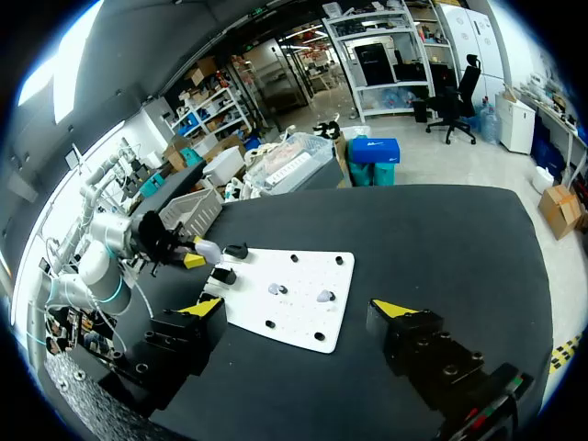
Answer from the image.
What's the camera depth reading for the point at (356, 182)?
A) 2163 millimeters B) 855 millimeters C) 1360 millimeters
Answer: C)
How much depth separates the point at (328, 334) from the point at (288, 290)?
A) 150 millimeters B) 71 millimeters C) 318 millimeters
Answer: B)
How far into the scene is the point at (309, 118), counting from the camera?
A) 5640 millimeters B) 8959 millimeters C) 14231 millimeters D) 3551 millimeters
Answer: D)
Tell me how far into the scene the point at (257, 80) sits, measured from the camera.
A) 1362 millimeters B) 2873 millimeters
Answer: B)
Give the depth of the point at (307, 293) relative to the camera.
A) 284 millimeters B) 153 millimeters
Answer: A)
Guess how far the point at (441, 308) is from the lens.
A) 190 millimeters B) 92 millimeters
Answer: A)
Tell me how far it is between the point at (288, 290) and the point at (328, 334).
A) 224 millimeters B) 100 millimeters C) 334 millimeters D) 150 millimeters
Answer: B)
